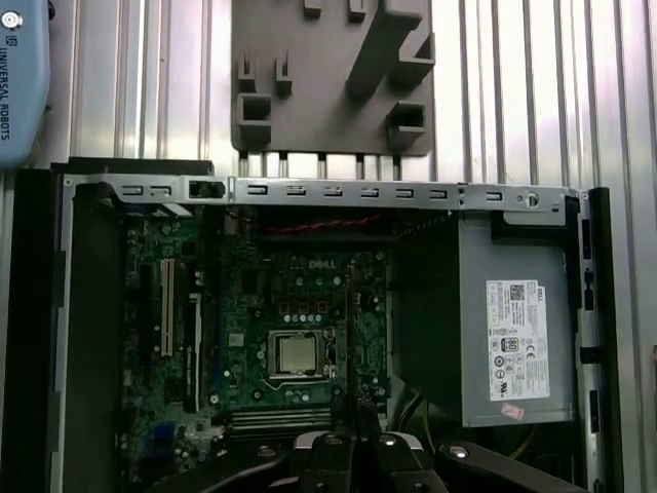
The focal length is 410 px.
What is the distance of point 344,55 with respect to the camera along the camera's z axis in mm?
421

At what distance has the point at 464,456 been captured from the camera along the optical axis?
10.9cm

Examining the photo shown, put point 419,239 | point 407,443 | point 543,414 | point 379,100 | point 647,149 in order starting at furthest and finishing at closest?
point 647,149
point 379,100
point 419,239
point 543,414
point 407,443

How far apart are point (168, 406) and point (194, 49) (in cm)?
34.5

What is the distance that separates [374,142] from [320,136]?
0.056 meters

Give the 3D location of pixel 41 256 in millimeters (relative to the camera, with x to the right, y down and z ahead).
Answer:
(-153, 2, 216)

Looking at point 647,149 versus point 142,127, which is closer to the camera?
point 142,127

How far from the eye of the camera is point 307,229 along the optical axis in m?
0.249

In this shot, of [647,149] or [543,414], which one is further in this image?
[647,149]

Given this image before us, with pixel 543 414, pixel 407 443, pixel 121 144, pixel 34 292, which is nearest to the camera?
pixel 407 443

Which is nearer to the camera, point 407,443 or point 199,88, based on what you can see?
point 407,443

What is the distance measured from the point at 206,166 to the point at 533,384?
256 millimetres

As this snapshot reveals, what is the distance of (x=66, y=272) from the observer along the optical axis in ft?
0.731

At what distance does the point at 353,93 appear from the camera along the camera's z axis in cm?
41.9

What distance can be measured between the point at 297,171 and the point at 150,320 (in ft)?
0.650

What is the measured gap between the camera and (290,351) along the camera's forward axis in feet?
1.243

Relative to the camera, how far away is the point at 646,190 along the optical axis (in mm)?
467

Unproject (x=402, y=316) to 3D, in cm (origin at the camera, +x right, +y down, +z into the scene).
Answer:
(7.0, 6.0, 37.9)

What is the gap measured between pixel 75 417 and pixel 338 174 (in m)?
0.299

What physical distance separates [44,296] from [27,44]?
26.0 centimetres

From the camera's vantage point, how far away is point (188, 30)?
0.406 m

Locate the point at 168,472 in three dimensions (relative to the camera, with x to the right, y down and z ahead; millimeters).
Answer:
(-139, 194, 354)

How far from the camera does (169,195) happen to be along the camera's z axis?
8.91 inches
